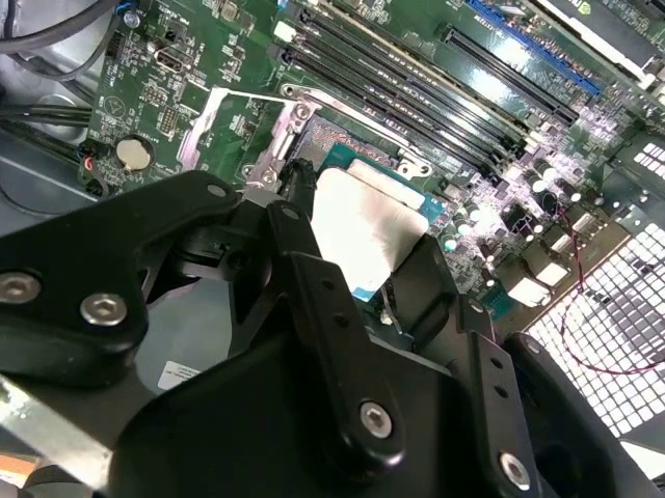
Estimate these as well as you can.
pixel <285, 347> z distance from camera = 0.079 m
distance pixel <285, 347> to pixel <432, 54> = 0.200 m
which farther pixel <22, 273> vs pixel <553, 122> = pixel <553, 122>
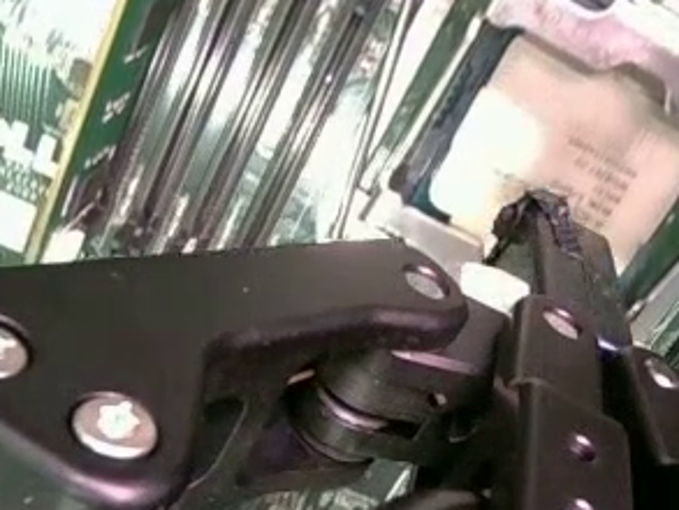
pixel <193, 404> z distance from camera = 0.082 m
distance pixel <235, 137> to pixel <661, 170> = 0.083 m
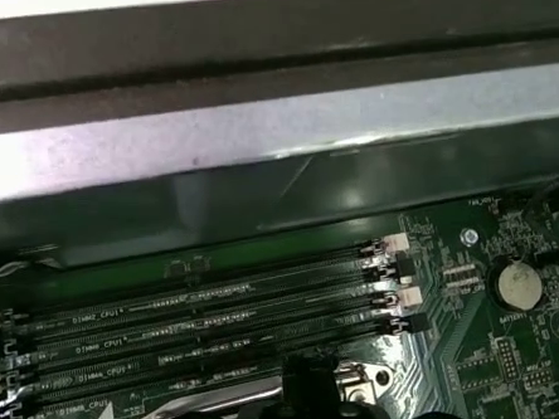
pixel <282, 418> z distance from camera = 0.115 m
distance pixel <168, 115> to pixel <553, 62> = 0.047 m
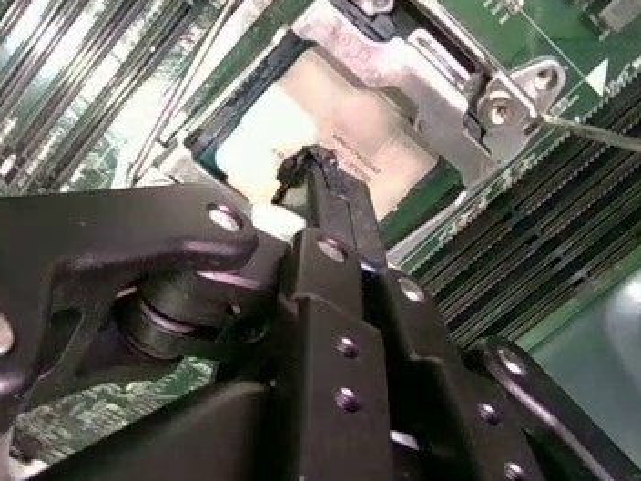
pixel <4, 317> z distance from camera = 0.074 m
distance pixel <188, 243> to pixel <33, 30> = 0.086 m
